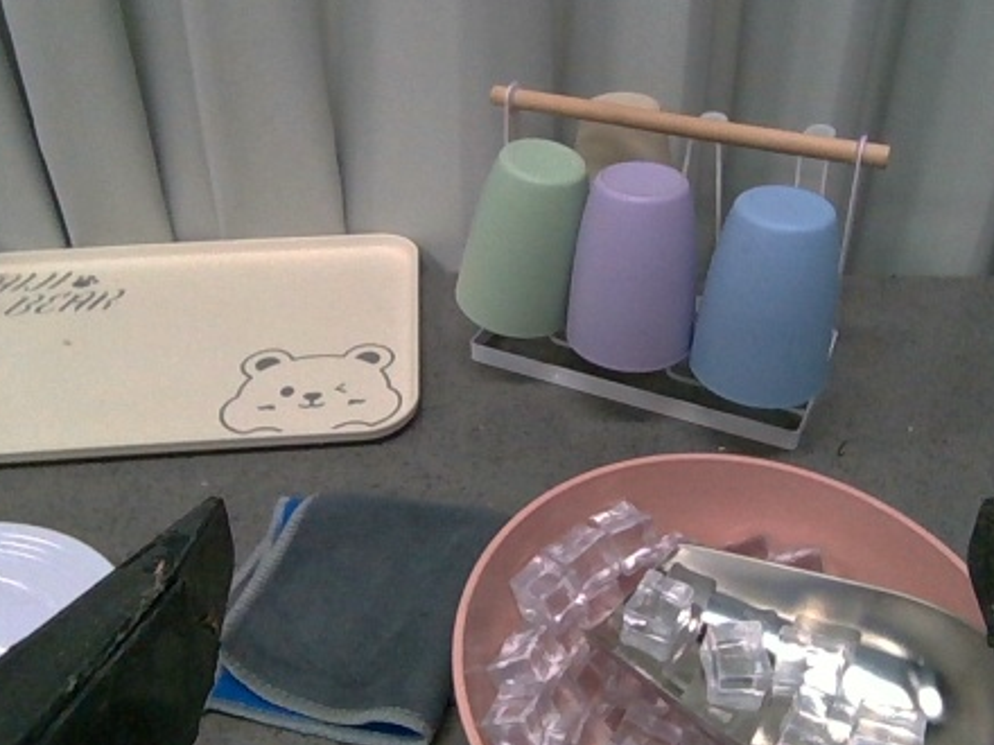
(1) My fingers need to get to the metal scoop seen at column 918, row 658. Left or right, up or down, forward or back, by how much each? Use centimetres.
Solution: Right 13.2 cm; down 18.4 cm; forward 13.2 cm
